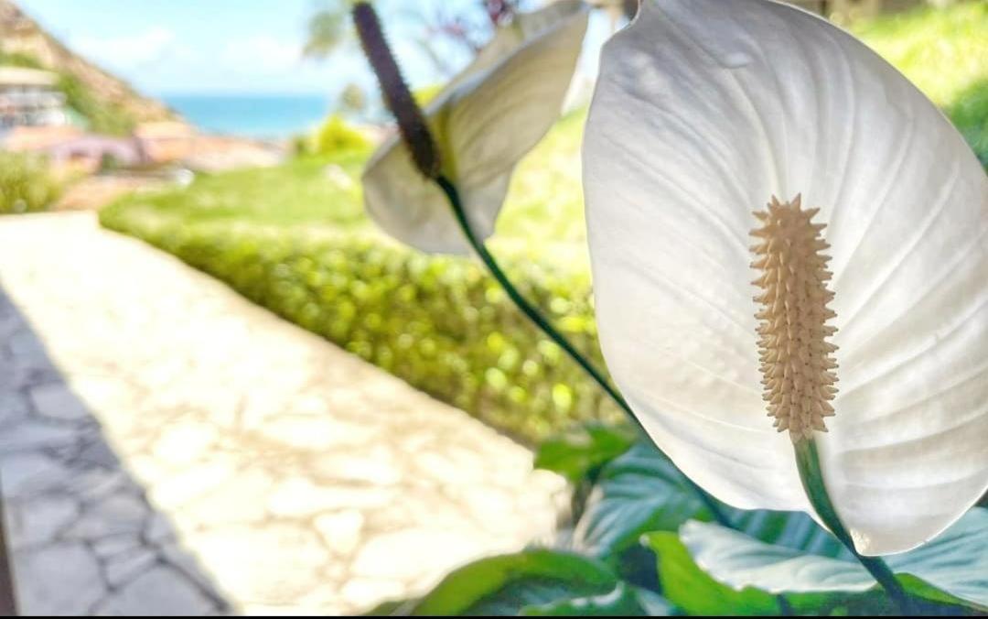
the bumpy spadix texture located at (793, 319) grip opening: 0.016m
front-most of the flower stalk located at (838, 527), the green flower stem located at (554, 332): The flower stalk
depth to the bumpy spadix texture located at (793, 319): 0.288m
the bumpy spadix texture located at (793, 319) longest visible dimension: 0.049m
